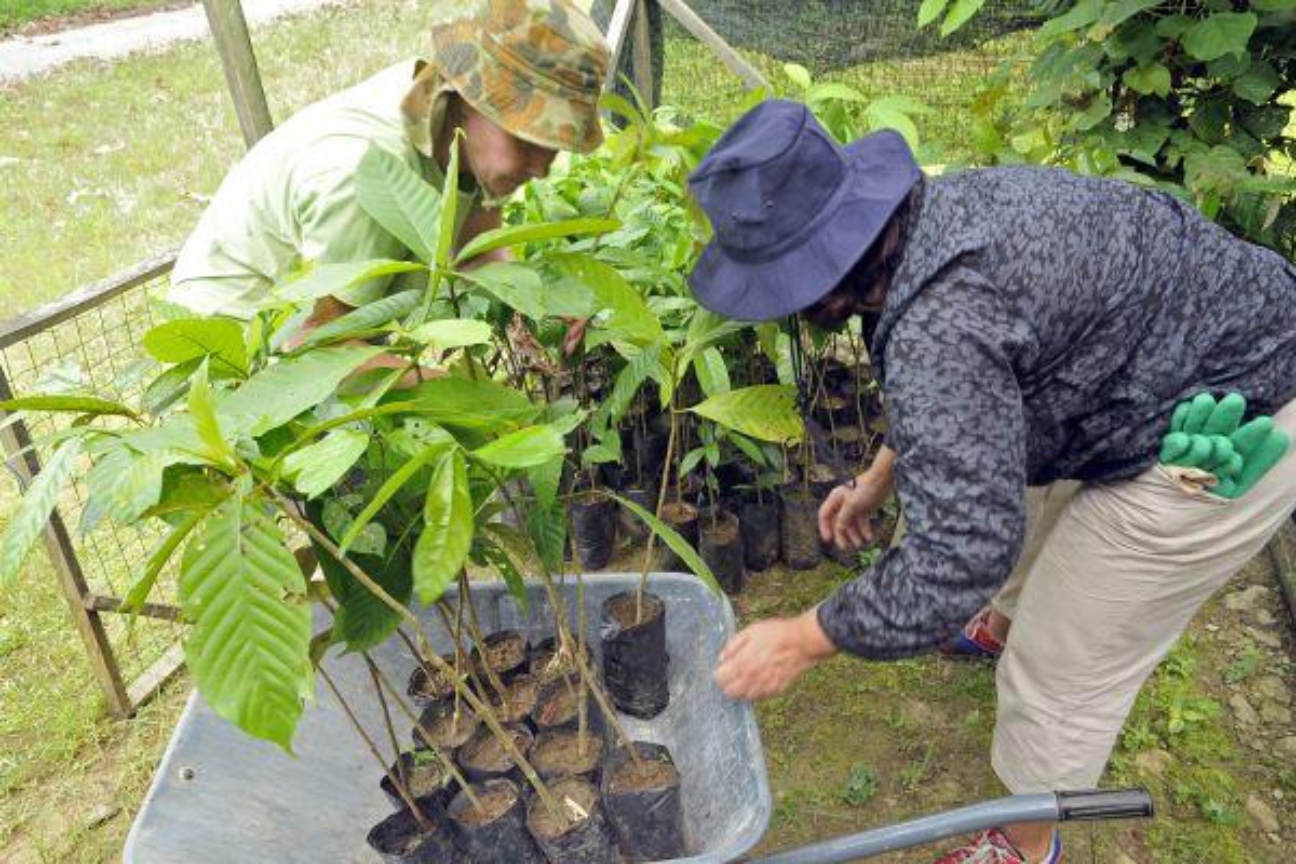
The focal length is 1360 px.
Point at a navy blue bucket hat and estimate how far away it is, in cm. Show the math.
Pixel: (791, 210)
Edges: (698, 299), (888, 130)
Apparent span = sqrt((888 - 698)^2 + (299 - 130)^2) = 254 px
Physical span ≈ 28.9 cm
Distance from the camera = focal length * physical span / apparent span = 1360 * 28.9 / 254 = 154.7 cm
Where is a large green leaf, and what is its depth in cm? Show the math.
Pixel: (247, 621)
Edges: (227, 502), (268, 739)
Apparent span = sqrt((268 - 227)^2 + (739 - 502)^2) = 241 px
Physical span ≈ 22.6 cm
Distance from the camera = focal length * physical span / apparent span = 1360 * 22.6 / 241 = 127.5 cm
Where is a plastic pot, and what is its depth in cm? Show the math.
Pixel: (636, 653)
Edges: (627, 592), (642, 718)
Apparent span = sqrt((642 - 627)^2 + (718 - 592)^2) = 127 px
Physical span ≈ 18.2 cm
Distance from the camera = focal length * physical span / apparent span = 1360 * 18.2 / 127 = 194.9 cm
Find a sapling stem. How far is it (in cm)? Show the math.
Pixel: (426, 651)
Edges: (277, 493), (560, 813)
Apparent span = sqrt((560 - 277)^2 + (813 - 493)^2) = 427 px
Physical span ≈ 52.1 cm
Distance from the camera = focal length * physical span / apparent span = 1360 * 52.1 / 427 = 165.9 cm
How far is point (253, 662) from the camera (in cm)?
126.7
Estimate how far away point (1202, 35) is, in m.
2.366
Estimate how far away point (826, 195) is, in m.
1.546
